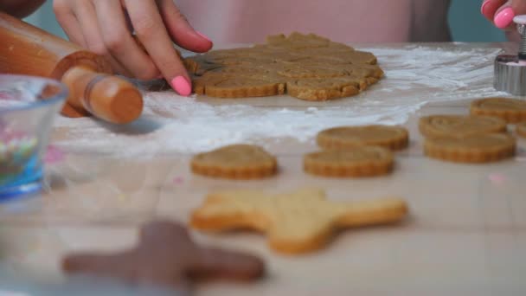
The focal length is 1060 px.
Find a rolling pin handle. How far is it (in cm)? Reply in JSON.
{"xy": [103, 95], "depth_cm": 67.0}
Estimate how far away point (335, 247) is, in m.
0.50
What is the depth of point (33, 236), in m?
0.52
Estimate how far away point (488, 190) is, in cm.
56.9
